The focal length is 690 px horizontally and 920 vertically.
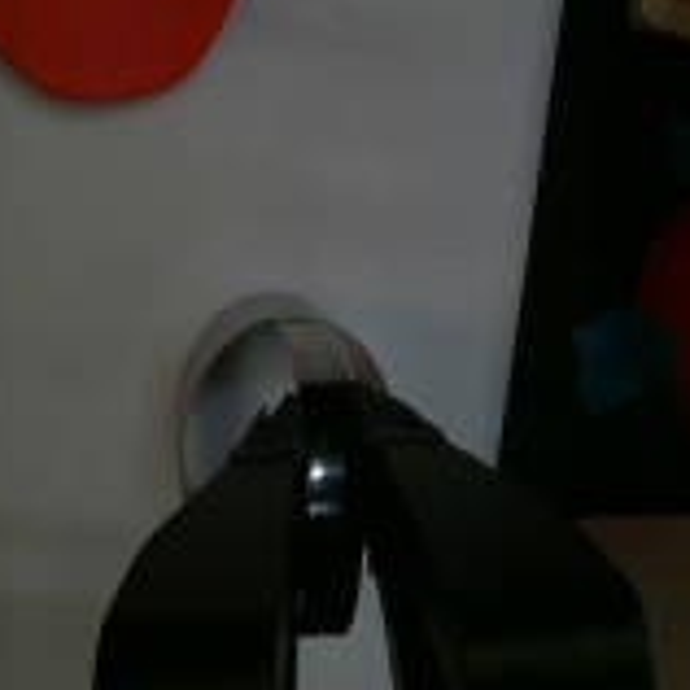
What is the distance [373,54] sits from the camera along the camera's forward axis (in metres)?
0.200

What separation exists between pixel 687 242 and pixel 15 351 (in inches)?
8.10

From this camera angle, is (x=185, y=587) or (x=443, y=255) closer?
(x=185, y=587)

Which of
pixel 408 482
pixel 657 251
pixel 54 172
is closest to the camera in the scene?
pixel 408 482

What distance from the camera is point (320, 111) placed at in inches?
7.79

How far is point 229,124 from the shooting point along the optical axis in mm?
191

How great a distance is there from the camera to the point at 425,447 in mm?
112

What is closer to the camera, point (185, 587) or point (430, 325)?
point (185, 587)

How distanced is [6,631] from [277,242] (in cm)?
11.7

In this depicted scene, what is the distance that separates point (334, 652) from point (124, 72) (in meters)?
0.146

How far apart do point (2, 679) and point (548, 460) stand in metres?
0.178

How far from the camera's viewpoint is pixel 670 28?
0.217 metres

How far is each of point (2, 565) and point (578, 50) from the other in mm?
208

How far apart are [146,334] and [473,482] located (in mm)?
120

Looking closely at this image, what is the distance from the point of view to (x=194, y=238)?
19.3 cm

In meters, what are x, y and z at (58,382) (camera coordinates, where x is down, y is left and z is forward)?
(0.008, 0.081, 0.188)

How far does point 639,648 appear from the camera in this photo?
74 millimetres

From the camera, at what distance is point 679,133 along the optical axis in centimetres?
22.9

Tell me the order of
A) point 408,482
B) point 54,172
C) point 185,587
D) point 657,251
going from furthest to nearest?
point 657,251 → point 54,172 → point 408,482 → point 185,587

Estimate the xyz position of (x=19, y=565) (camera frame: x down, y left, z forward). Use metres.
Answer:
(0.048, 0.094, 0.191)

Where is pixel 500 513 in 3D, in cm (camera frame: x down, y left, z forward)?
(1.7, -2.0, 9.3)

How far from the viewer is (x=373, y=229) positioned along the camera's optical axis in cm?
20.6

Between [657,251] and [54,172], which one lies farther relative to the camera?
[657,251]
